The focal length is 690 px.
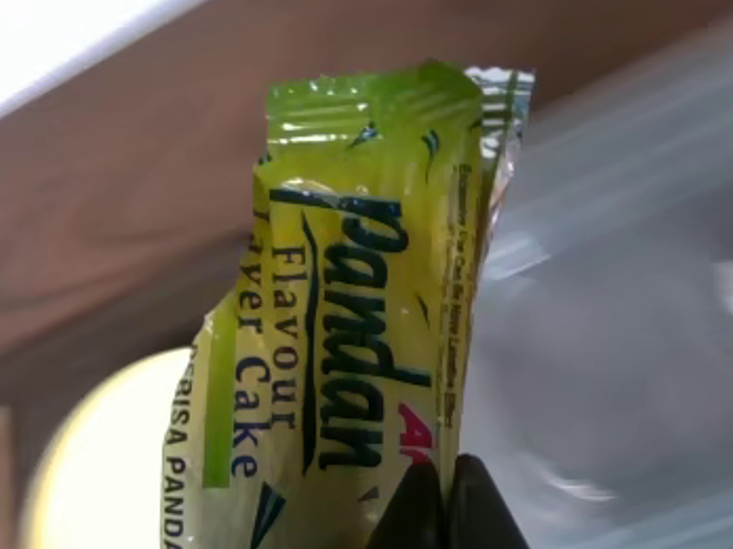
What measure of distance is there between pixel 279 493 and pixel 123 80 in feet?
1.17

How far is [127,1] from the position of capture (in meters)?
0.38

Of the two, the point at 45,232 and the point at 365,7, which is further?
the point at 45,232

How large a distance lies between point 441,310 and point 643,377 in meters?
0.20

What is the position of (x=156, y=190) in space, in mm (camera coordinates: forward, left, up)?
(384, 113, 46)

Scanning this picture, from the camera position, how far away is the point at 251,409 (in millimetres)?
109

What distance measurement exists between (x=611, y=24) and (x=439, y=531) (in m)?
0.29

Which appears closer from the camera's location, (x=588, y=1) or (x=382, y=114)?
(x=382, y=114)

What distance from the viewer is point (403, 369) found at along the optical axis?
4.03 inches

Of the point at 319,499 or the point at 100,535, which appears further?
the point at 100,535

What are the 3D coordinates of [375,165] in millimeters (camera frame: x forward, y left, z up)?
(108, -2, 17)

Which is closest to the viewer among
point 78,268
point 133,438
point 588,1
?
point 588,1

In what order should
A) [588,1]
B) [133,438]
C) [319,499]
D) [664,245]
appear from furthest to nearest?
[133,438]
[588,1]
[664,245]
[319,499]

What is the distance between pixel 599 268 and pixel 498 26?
0.13m

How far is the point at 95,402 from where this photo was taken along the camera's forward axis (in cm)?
34.5

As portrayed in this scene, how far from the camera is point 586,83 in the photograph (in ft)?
1.00

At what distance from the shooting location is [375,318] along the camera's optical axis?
0.342 feet

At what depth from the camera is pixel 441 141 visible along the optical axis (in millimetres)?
107

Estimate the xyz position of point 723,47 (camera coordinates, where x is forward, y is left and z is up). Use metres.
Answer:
(0.286, -0.157, 0.100)

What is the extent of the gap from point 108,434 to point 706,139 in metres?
0.31

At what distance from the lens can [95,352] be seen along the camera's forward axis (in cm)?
37.0

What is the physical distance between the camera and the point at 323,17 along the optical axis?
0.36 m

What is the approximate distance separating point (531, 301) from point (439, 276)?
0.661 feet
